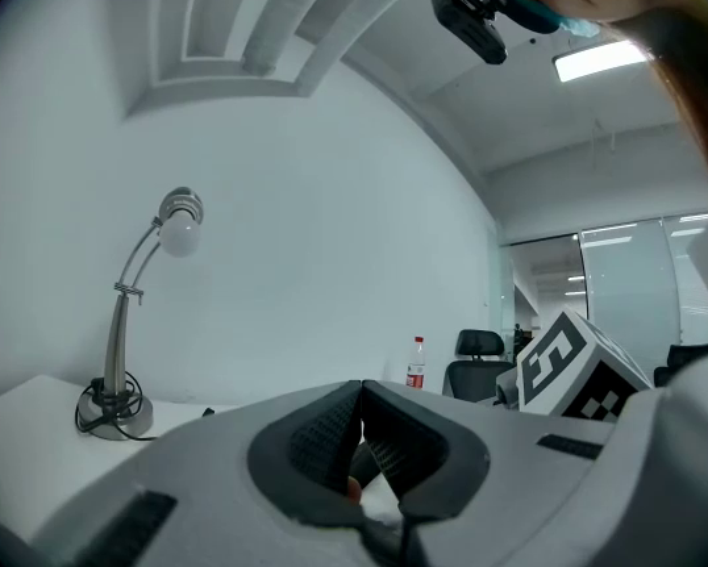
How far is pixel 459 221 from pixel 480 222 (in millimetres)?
523

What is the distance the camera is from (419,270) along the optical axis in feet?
3.05

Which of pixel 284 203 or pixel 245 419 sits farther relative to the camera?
pixel 284 203

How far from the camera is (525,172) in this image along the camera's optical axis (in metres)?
1.98

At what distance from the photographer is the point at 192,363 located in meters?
0.39

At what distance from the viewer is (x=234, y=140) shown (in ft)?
1.55

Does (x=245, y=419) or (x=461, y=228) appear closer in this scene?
(x=245, y=419)

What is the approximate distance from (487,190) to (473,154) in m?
0.55

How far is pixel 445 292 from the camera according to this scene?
1.07 meters

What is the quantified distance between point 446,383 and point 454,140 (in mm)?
2476

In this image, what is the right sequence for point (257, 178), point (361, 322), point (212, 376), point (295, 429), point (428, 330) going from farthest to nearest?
point (428, 330)
point (361, 322)
point (257, 178)
point (212, 376)
point (295, 429)

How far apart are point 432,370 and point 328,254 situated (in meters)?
0.80

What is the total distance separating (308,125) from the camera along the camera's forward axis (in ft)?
2.05

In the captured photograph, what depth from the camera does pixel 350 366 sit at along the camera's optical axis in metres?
0.65

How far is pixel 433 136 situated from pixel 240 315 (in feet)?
6.88

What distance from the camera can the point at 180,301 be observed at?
0.39 meters

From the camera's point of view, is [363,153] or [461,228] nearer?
[363,153]

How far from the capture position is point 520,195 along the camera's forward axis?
2.03 meters

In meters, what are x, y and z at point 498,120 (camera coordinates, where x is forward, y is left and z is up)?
(1.571, -1.634, 1.886)

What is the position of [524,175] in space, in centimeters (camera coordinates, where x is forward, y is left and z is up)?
(198.9, -230.9, 148.5)

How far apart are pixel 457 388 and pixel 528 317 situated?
6623 millimetres

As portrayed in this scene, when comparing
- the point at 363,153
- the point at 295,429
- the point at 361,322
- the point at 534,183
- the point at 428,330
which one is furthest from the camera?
the point at 534,183

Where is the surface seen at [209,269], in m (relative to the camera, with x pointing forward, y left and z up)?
(0.435, 0.358, 0.036)
